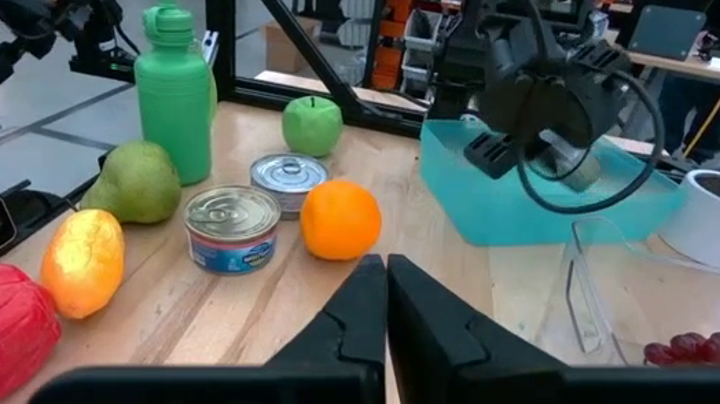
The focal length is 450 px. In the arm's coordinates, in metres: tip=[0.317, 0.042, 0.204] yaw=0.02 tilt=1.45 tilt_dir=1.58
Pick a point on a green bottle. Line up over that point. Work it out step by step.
Green bottle: at (173, 73)
Going straight down, the gripper lands: below the picture
Error right in the picture ~ -0.168 m
Error up in the picture ~ 0.352 m
Picture right, in the arm's axes = (cos(yaw), sin(yaw)) = (cos(0.02), sin(0.02)) = (1.000, 0.020)
Picture up, in the arm's axes = (-sin(yaw), cos(yaw)) = (-0.020, 1.000)
Move = error right * picture right + error up * picture up = -0.168 * (1.000, 0.020) + 0.352 * (-0.020, 1.000) = (-0.175, 0.349) m
Goal = tip + move = (0.317, 0.042) + (-0.175, 0.349) = (0.142, 0.391) m
Length of the move = sqrt((-0.175)**2 + 0.349**2) = 0.390 m
Already lined up (within 0.02 m)? 0.390 >= 0.02, so no
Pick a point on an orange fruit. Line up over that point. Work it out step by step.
Orange fruit: at (341, 217)
Going straight down, the gripper lands: below the picture
Error right in the picture ~ 0.006 m
Error up in the picture ~ 0.247 m
Picture right, in the arm's axes = (cos(yaw), sin(yaw)) = (cos(0.02), sin(0.02)) = (1.000, 0.020)
Picture up, in the arm's axes = (-sin(yaw), cos(yaw)) = (-0.020, 1.000)
Move = error right * picture right + error up * picture up = 0.006 * (1.000, 0.020) + 0.247 * (-0.020, 1.000) = (0.001, 0.247) m
Goal = tip + move = (0.317, 0.042) + (0.001, 0.247) = (0.318, 0.289) m
Length of the move = sqrt(0.001**2 + 0.247**2) = 0.247 m
Already lined up (within 0.02 m)? 0.247 >= 0.02, so no
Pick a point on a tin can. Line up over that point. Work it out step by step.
Tin can: at (231, 213)
Going straight down, the gripper lands: below the picture
Error right in the picture ~ -0.091 m
Error up in the picture ~ 0.255 m
Picture right, in the arm's axes = (cos(yaw), sin(yaw)) = (cos(0.02), sin(0.02)) = (1.000, 0.020)
Picture up, in the arm's axes = (-sin(yaw), cos(yaw)) = (-0.020, 1.000)
Move = error right * picture right + error up * picture up = -0.091 * (1.000, 0.020) + 0.255 * (-0.020, 1.000) = (-0.096, 0.253) m
Goal = tip + move = (0.317, 0.042) + (-0.096, 0.253) = (0.221, 0.295) m
Length of the move = sqrt((-0.096)**2 + 0.253**2) = 0.271 m
Already lined up (within 0.02 m)? 0.271 >= 0.02, so no
